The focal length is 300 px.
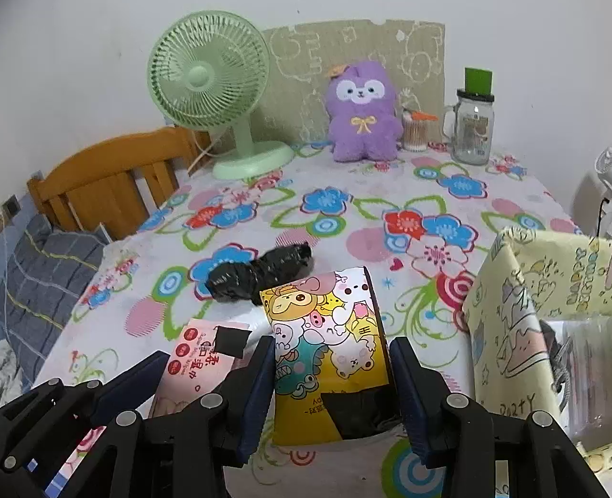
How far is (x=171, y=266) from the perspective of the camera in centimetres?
34.9

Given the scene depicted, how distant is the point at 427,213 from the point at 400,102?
34.4 centimetres

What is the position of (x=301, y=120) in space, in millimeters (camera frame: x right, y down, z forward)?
(-15, -293, 631)

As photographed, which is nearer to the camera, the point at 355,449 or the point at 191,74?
the point at 355,449

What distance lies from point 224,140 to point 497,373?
723 mm

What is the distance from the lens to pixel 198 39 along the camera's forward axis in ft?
1.14

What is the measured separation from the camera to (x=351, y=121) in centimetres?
49.4

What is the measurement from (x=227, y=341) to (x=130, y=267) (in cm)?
30.8

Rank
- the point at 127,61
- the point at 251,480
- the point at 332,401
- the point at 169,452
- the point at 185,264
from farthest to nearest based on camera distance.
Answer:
1. the point at 127,61
2. the point at 185,264
3. the point at 251,480
4. the point at 332,401
5. the point at 169,452

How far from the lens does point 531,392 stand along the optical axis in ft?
0.29

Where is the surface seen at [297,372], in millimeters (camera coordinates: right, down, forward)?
(-4, 44, 100)

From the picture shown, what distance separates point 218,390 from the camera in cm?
8.2

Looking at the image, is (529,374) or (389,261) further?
(389,261)

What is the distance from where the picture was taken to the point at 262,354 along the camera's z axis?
10.1 centimetres

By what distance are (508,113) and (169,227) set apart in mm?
731

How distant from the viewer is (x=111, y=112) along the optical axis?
652 millimetres

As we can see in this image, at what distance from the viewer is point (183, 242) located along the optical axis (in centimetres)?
38.8

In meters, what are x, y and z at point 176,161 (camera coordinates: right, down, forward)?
(-0.357, -0.241, 0.731)

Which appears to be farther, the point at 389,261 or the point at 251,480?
the point at 389,261

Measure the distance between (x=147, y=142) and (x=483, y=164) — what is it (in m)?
0.79

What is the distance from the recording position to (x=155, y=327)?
0.27 m

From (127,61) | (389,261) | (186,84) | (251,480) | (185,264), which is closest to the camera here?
(251,480)

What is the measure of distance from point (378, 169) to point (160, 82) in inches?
16.24
